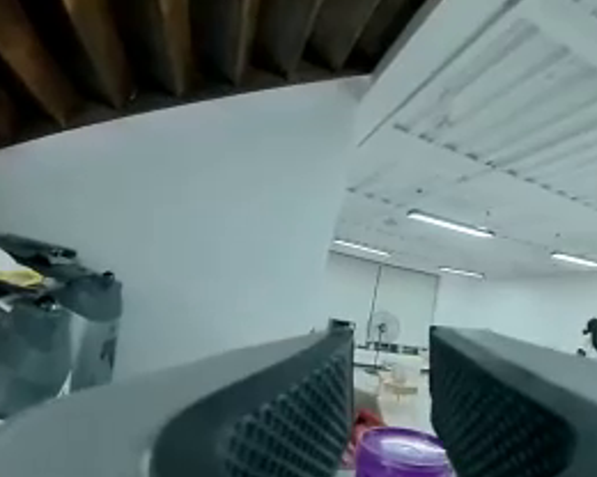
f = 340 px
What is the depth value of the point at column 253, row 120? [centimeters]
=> 176.7 cm
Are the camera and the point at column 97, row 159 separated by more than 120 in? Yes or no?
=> no
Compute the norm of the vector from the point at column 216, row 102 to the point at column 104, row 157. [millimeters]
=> 603 mm
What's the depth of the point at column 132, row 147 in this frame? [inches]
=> 64.1 in
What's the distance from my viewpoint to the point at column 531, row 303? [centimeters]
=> 598.3 cm
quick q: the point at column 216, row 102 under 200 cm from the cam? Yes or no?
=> yes
